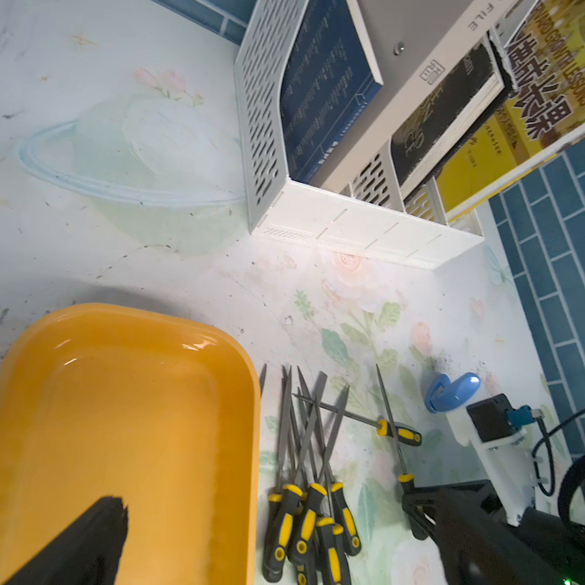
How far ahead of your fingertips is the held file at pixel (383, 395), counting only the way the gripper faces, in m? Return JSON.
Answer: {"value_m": 0.259}
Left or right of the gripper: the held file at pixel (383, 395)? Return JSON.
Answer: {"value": "right"}
